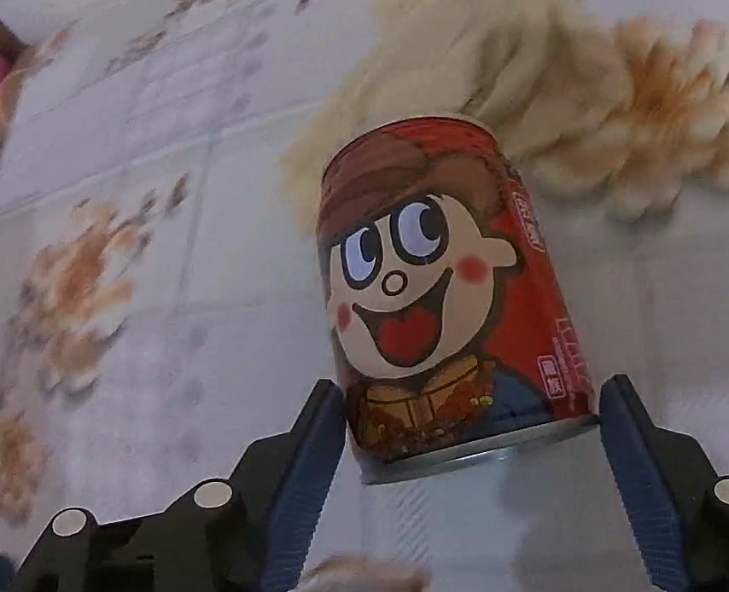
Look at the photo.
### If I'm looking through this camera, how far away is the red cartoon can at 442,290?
about 4.1 inches

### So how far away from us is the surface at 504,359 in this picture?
about 3.9 inches

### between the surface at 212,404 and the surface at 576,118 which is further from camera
the surface at 212,404

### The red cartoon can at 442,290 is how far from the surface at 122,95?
about 11.1 inches

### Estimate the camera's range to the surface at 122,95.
about 11.5 inches

